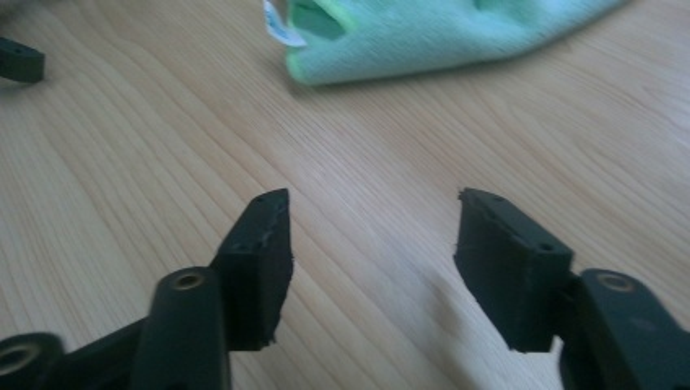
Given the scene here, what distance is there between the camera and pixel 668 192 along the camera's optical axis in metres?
0.140

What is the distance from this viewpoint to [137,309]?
0.143 metres

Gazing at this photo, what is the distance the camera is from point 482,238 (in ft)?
0.287

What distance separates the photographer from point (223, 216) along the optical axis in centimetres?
15.8

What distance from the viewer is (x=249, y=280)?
2.78 inches

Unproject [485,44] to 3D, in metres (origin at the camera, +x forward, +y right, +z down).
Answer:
(0.168, 0.068, -0.072)

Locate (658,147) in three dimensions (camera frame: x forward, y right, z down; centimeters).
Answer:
(15.0, 13.4, -2.0)

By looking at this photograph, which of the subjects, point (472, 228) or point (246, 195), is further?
point (246, 195)

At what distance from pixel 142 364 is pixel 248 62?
18.8cm

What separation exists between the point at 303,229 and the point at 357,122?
6.1cm

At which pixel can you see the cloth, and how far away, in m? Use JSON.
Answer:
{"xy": [440, 36], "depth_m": 0.165}

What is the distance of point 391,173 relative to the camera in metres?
0.159

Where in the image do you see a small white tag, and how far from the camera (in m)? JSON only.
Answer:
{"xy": [280, 26], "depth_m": 0.183}

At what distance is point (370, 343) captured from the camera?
0.416 ft

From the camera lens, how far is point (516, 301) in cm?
7.4

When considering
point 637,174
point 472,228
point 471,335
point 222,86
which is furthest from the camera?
point 222,86

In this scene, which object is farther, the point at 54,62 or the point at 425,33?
the point at 54,62

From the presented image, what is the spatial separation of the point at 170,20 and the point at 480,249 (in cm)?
24.9

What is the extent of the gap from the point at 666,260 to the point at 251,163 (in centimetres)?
17.2
